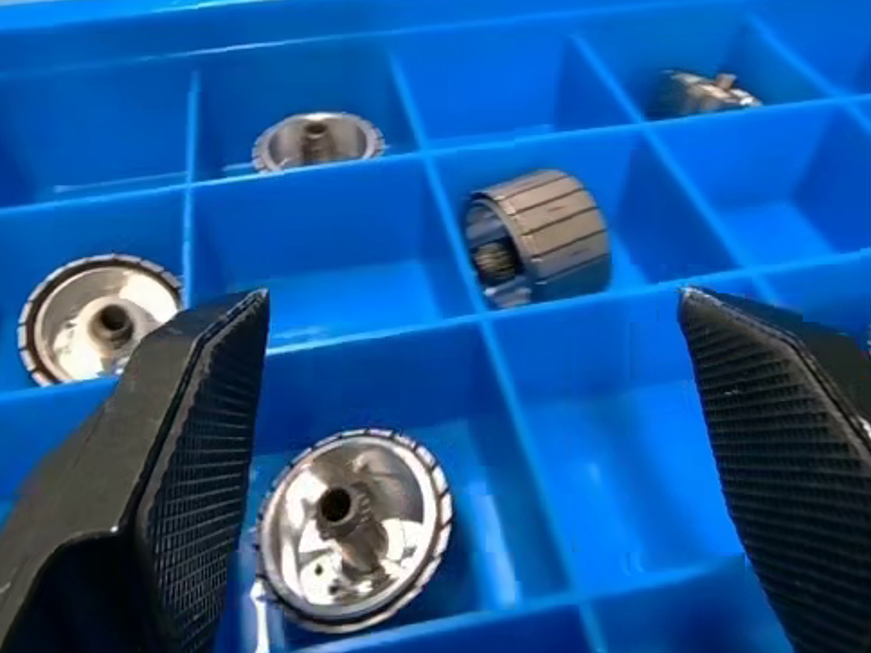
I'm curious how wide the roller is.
0.035 m

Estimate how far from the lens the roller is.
0.119 m

